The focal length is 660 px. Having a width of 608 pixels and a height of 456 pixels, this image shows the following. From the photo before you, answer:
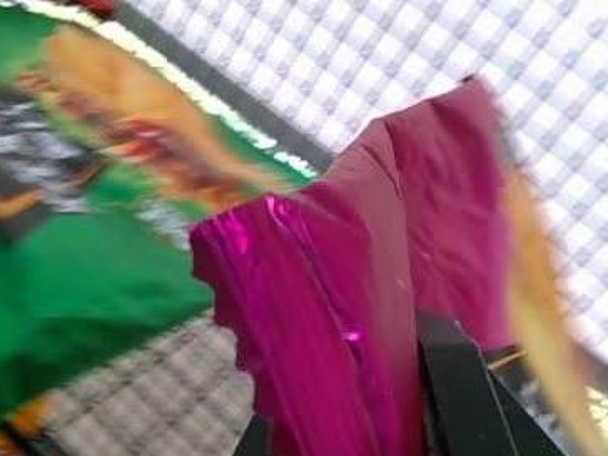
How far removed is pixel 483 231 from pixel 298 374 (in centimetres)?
8.4

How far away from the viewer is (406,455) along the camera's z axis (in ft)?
0.210

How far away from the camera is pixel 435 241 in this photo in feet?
0.391

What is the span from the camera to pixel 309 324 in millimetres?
60

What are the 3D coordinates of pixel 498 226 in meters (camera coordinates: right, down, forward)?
(0.040, 0.000, 0.138)

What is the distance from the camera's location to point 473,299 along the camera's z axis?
0.124 m

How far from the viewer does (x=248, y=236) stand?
0.060 m

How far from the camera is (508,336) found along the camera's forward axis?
0.449ft

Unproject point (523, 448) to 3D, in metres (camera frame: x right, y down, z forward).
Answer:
(0.022, 0.022, 0.066)

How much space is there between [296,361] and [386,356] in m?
0.011

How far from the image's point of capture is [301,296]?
2.37 inches

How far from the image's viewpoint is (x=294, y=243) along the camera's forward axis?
0.061 m

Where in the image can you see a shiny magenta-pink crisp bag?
(391, 296)
